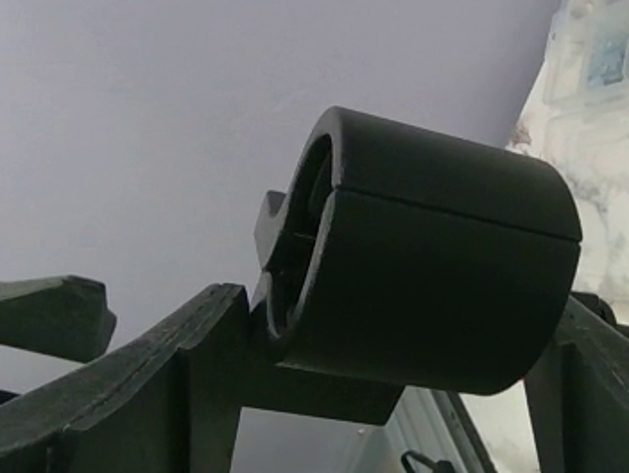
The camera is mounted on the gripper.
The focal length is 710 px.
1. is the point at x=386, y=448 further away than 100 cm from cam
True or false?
False
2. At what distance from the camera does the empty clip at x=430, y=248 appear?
10.5 cm
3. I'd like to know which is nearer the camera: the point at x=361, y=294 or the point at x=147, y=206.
The point at x=361, y=294
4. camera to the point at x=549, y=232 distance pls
10.9 cm
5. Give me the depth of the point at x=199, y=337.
11.7 cm
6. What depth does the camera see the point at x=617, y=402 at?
8.2 cm
